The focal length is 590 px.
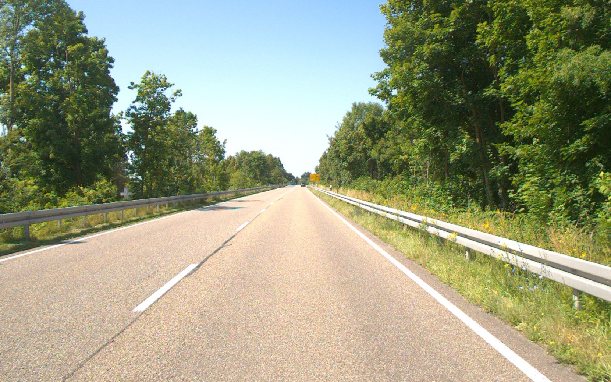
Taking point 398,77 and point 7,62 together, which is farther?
point 7,62

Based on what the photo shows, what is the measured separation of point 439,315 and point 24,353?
170 inches

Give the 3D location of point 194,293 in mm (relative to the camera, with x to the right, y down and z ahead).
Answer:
(-1521, 1339, 8196)

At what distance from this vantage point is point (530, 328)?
19.9 ft

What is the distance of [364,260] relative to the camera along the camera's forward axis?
11702mm

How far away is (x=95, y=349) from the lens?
5.47m

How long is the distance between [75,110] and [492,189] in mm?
25336

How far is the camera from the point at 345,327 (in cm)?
641

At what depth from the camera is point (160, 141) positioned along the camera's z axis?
51.9 m

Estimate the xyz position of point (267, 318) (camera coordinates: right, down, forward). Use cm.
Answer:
(-43, 138, 678)

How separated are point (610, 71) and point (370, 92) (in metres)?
15.6

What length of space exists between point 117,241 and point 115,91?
1254 inches

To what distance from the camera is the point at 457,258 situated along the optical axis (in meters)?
9.35

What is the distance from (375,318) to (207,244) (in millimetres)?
8596

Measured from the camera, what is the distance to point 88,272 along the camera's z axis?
10054 millimetres

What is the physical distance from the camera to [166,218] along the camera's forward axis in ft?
81.4

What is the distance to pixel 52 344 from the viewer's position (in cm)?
572

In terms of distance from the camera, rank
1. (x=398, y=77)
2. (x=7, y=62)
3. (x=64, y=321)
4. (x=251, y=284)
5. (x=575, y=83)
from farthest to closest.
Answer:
(x=7, y=62), (x=398, y=77), (x=575, y=83), (x=251, y=284), (x=64, y=321)

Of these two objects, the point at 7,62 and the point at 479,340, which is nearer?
the point at 479,340

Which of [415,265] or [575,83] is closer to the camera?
[415,265]

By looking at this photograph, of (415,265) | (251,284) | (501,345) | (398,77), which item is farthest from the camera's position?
(398,77)

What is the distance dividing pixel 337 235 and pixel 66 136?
2742cm

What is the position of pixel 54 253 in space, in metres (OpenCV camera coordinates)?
(-5.51, 1.29, 13.11)
